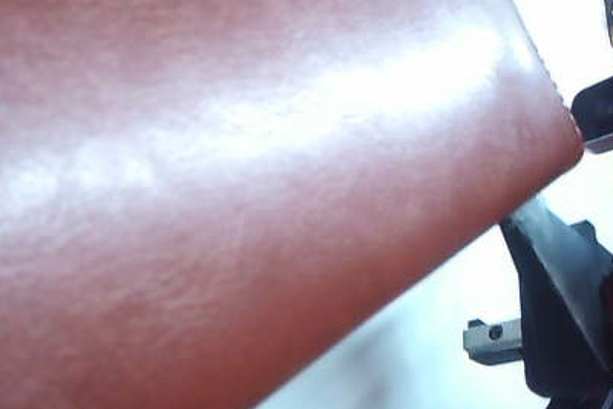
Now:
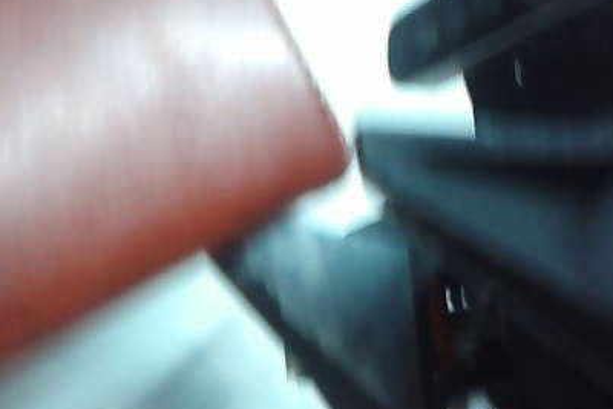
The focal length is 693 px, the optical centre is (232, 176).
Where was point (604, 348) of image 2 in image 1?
out of view
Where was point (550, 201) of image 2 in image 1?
out of view
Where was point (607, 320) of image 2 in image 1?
out of view
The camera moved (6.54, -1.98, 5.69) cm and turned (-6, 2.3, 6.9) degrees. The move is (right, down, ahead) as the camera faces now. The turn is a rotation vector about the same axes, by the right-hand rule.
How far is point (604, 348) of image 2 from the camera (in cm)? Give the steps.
Match in image 1: out of view, so can't triangulate
Estimated depth ≈ 11.3 cm
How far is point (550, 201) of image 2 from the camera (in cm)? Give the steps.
Match in image 1: out of view, so can't triangulate
Estimated depth ≈ 11.9 cm
